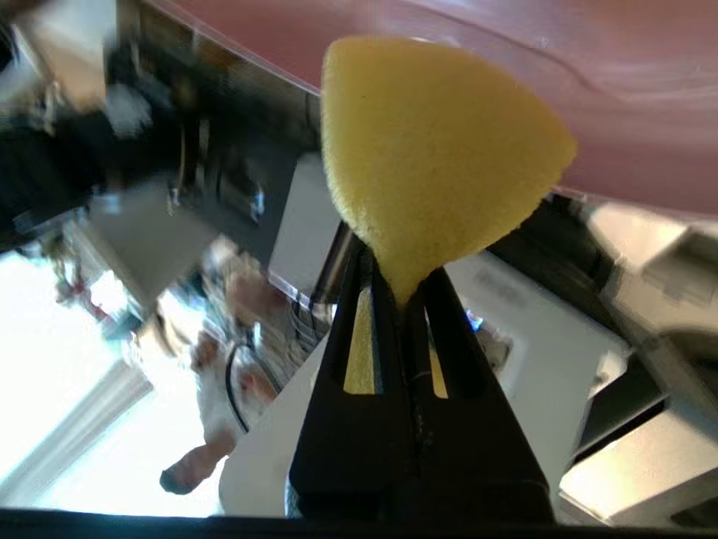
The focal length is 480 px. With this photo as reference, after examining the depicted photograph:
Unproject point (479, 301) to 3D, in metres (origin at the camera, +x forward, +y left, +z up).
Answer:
(0.344, -0.086, -0.023)

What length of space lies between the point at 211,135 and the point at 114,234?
1045 millimetres

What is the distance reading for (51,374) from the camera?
327.7 cm

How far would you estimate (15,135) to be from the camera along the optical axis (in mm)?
321

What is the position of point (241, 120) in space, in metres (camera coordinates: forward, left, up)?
(0.385, 0.094, 0.120)

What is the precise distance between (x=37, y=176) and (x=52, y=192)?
0.01 metres

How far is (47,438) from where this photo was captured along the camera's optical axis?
3.31 metres

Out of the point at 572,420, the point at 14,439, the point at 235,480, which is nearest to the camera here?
the point at 235,480

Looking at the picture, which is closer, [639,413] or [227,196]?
[639,413]

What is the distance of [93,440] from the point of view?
11.173 feet

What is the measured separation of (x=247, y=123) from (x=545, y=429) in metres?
0.31

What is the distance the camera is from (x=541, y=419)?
0.29 m

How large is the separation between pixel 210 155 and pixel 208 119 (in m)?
0.03

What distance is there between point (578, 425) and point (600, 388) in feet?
0.25

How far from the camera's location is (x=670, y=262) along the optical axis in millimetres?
1160

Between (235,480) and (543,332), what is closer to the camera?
(235,480)

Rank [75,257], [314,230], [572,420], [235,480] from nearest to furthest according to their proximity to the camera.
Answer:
[235,480]
[572,420]
[314,230]
[75,257]

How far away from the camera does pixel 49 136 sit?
344mm

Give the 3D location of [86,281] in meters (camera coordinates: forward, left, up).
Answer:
(1.444, 0.832, -0.035)

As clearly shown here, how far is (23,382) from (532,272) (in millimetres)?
3757

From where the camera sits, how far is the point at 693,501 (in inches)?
13.92

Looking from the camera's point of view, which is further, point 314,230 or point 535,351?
point 314,230

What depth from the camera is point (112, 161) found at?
0.37m
